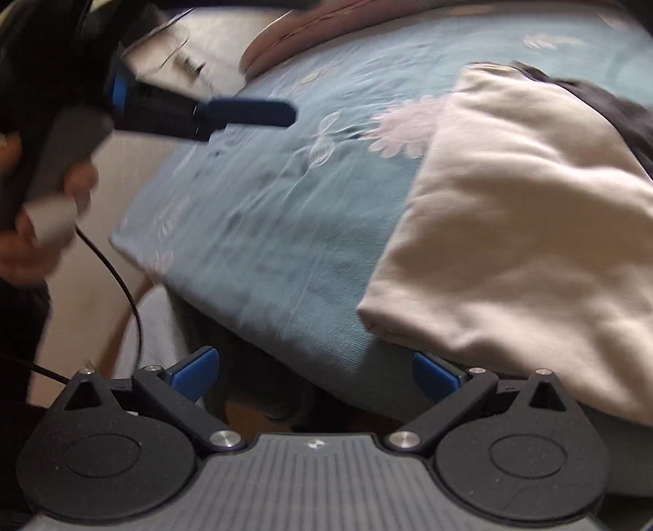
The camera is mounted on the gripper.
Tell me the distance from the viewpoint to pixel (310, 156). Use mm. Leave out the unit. 371
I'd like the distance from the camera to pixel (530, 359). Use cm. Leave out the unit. 11.7
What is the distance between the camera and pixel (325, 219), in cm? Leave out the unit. 28.5
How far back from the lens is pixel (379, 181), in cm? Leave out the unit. 27.2
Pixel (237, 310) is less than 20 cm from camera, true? no
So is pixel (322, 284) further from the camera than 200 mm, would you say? yes
